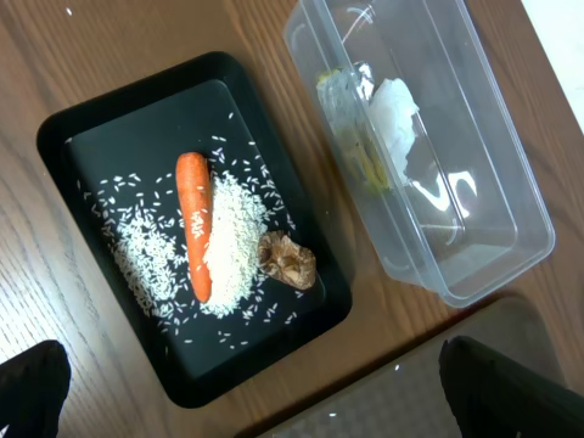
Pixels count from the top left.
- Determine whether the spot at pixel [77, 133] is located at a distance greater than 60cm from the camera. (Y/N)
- N
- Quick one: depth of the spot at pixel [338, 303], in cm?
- 39.5cm
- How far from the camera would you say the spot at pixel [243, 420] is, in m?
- 0.379m
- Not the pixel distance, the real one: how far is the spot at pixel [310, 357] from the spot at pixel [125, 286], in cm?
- 19.5cm
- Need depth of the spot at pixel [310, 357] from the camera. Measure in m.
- 0.404m
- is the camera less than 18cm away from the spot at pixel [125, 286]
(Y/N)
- N
